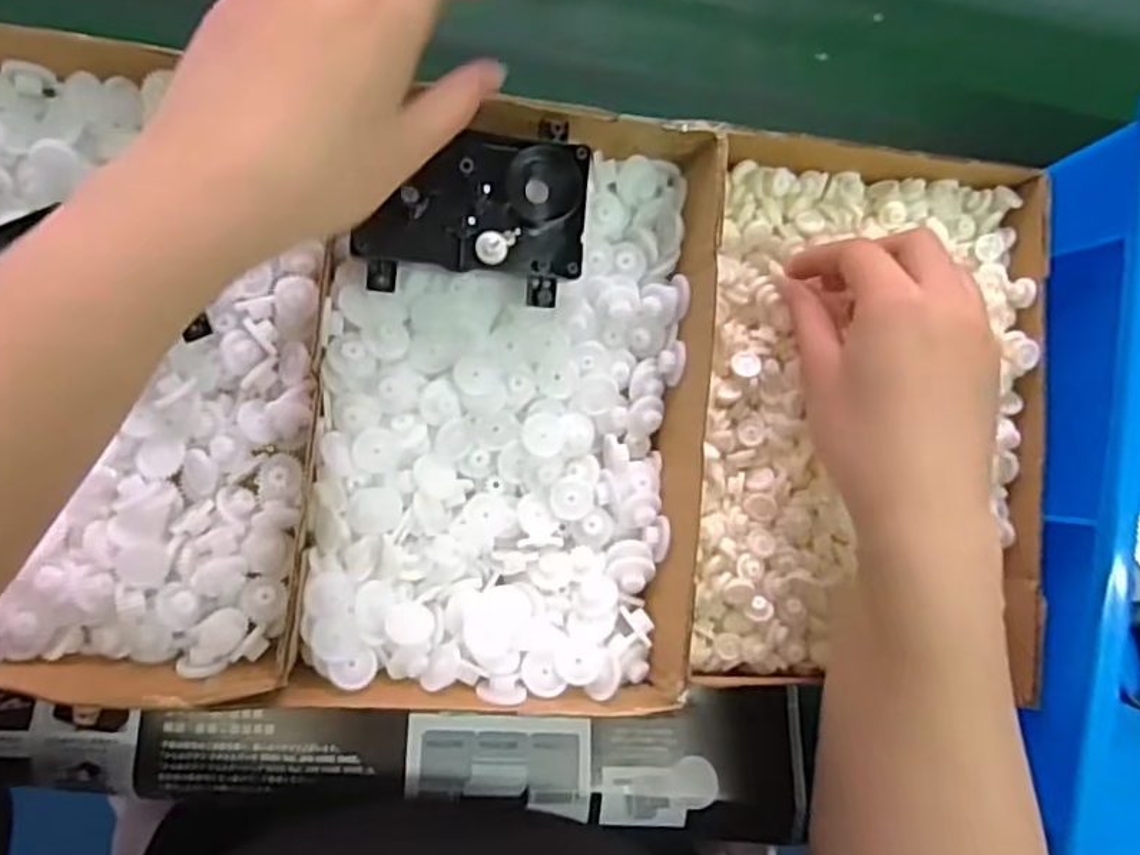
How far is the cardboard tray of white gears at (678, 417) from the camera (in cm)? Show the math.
Edges: (526, 98), (470, 712)
Physical size: about 28.5 cm
Apparent size = sqrt((526 - 470)^2 + (712 - 98)^2) = 617 px
Focal length: about 800 px
Depth = focal length * physical size / apparent size = 800 * 28.5 / 617 = 37.0 cm
